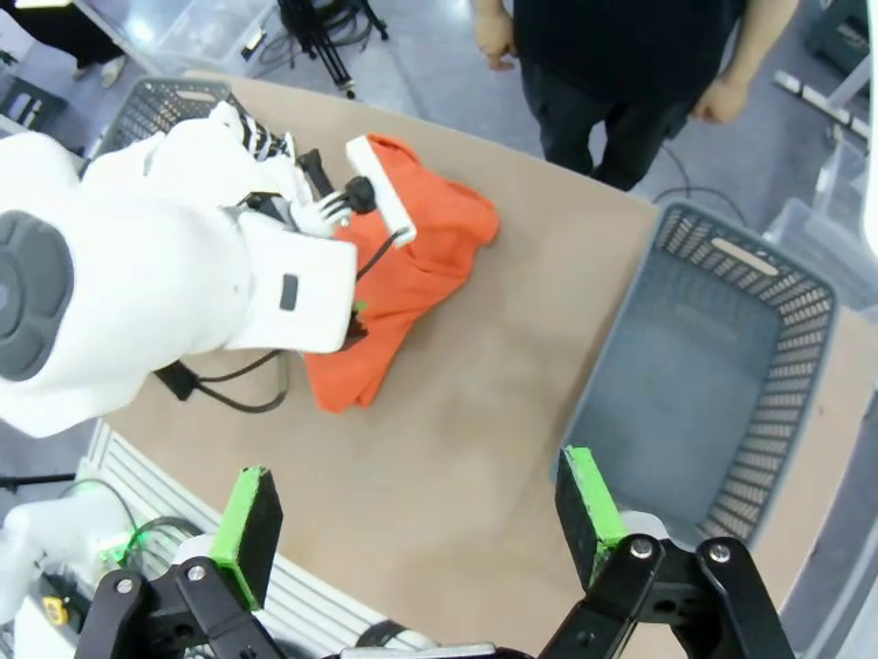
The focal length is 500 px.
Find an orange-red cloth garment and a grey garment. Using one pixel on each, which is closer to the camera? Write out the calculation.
Orange-red cloth garment: at (416, 275), depth ≈ 52.4 cm
Grey garment: at (565, 110), depth ≈ 80.7 cm
Comparison: 52.4 < 80.7
Closer to the camera: orange-red cloth garment
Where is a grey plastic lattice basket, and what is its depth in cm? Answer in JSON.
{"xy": [157, 103], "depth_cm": 64.1}
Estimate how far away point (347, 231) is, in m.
0.536
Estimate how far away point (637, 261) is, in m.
0.557
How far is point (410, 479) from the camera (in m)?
0.569
